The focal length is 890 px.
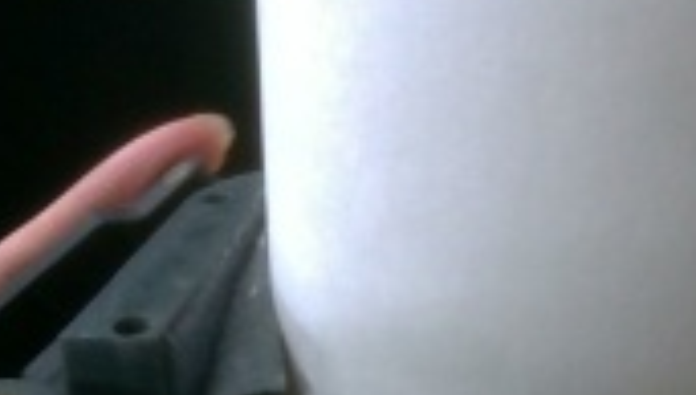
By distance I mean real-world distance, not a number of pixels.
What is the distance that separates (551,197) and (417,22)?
0.014 metres

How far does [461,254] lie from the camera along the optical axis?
60mm

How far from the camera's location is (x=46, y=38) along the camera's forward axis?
1300 mm

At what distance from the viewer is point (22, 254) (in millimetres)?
174

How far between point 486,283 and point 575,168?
0.034 feet

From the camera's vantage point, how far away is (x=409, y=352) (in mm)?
65

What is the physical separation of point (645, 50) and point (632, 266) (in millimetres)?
14

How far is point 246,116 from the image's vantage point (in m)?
1.385

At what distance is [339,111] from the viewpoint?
6.2cm

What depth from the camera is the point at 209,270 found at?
79mm

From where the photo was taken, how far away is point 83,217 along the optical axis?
0.173 metres

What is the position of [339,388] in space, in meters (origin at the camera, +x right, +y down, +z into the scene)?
(0.000, 0.015, 0.070)

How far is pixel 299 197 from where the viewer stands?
70 millimetres

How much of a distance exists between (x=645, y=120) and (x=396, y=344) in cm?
2.5

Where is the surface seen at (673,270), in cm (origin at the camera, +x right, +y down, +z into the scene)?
(2.1, 0.5, 5.5)

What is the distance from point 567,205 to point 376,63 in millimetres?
16

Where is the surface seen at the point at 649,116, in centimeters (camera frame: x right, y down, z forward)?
(1.8, -0.5, 5.2)
